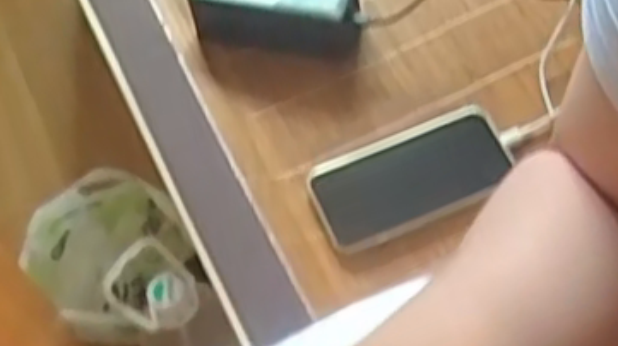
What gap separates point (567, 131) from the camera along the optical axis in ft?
1.42

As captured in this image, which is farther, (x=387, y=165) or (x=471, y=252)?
(x=387, y=165)

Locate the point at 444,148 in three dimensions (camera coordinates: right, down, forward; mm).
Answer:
(101, -19, 761)

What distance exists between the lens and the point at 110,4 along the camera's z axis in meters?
1.09

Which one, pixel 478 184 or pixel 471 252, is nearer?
pixel 471 252

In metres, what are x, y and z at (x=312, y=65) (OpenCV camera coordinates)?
(0.003, -0.084, 0.809)

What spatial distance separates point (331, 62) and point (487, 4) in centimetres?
13.3

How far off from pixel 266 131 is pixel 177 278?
5.75 inches

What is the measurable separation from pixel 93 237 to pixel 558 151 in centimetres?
73.3

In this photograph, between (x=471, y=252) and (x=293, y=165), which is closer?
(x=471, y=252)

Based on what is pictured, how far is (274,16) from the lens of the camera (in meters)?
0.82

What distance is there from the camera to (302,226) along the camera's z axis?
736 mm

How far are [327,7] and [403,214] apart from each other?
0.602ft

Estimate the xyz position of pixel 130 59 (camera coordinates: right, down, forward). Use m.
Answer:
(-0.185, -0.119, 1.095)

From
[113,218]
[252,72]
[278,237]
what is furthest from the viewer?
[113,218]

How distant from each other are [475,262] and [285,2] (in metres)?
0.48

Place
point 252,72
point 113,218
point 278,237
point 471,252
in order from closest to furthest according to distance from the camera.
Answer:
point 471,252 < point 278,237 < point 252,72 < point 113,218

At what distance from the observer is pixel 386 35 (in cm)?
81.2

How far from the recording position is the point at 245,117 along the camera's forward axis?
0.79 metres

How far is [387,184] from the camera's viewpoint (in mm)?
746

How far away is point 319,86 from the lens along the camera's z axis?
0.80 meters

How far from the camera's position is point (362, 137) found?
0.78 metres

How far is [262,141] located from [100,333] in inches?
13.34
